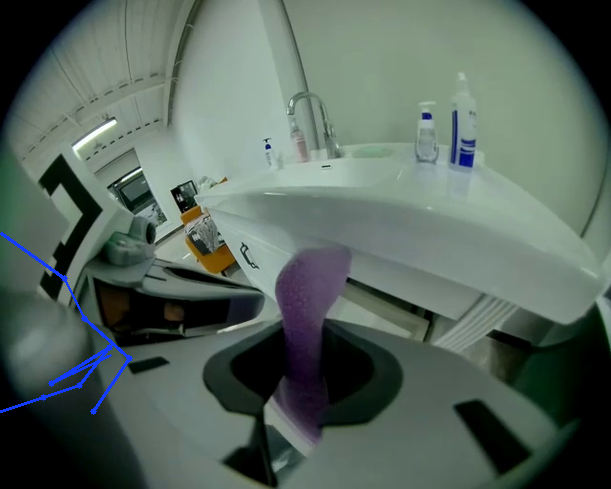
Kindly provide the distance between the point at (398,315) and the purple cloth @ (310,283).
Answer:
About 23.0cm
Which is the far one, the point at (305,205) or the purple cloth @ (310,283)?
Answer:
The point at (305,205)
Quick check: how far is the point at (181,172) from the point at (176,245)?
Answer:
About 178.5cm
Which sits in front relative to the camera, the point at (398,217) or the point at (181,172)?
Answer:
The point at (398,217)
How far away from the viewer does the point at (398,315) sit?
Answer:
About 22.2cm
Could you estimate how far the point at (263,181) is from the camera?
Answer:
About 61.5cm
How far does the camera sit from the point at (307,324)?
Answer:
About 8.5cm
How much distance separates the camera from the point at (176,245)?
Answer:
About 246.2cm
